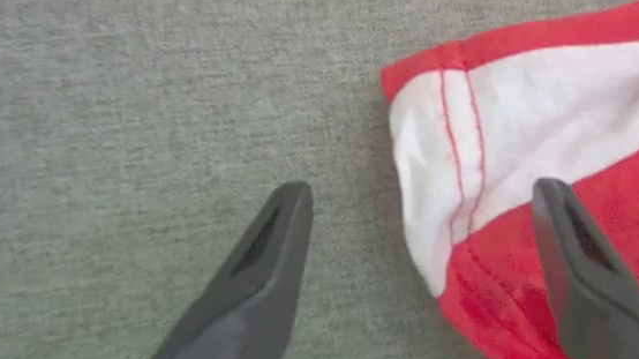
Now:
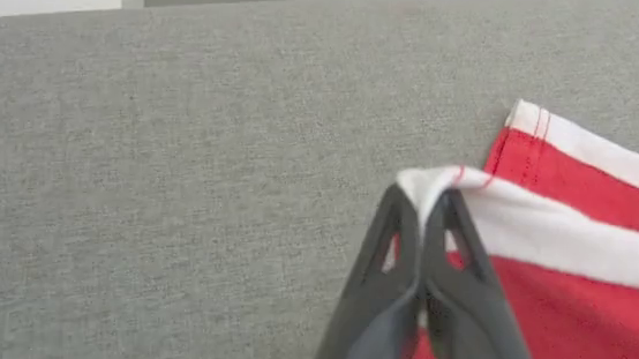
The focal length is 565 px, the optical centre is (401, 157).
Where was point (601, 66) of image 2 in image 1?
out of view
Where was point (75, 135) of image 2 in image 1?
out of view
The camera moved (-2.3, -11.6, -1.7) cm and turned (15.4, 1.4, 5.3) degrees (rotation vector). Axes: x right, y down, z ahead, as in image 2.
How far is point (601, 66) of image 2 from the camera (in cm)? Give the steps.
Same point in image 1: out of view, so can't triangulate
Depth by eye ≈ 30.3 cm
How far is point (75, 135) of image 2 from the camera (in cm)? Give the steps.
Same point in image 1: out of view, so can't triangulate
Depth by eye ≈ 21.8 cm
